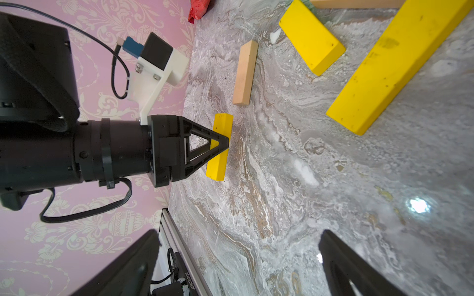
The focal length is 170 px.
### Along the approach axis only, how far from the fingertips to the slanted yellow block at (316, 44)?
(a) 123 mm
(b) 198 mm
a

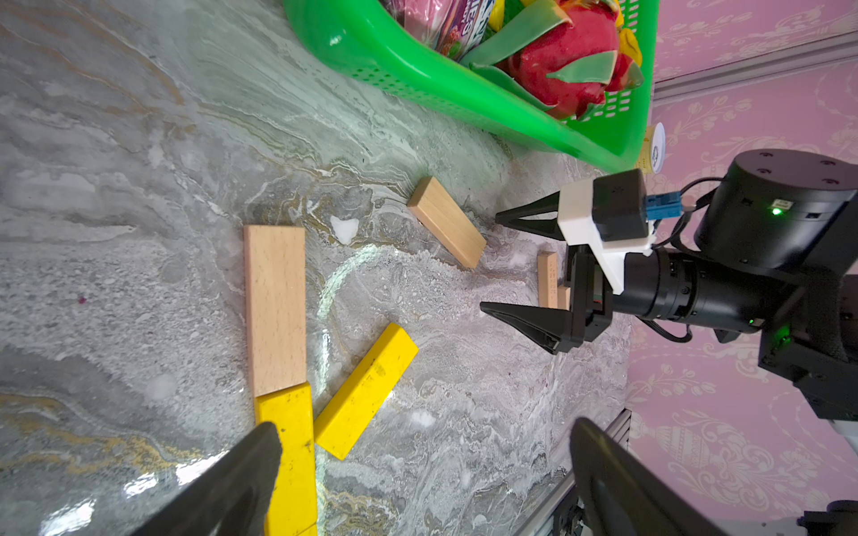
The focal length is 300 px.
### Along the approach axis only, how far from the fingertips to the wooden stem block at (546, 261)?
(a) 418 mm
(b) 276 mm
b

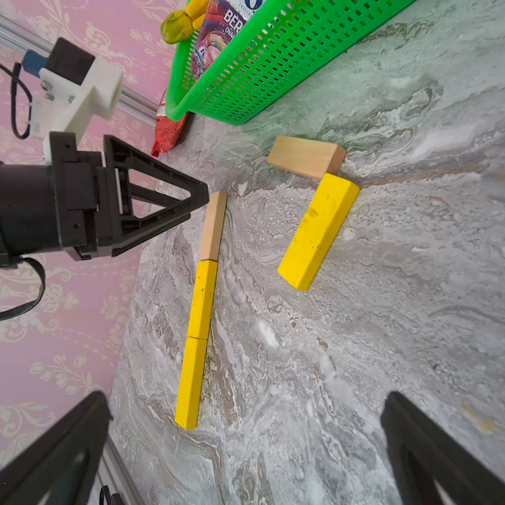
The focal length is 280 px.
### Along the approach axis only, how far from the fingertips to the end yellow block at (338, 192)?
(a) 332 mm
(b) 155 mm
b

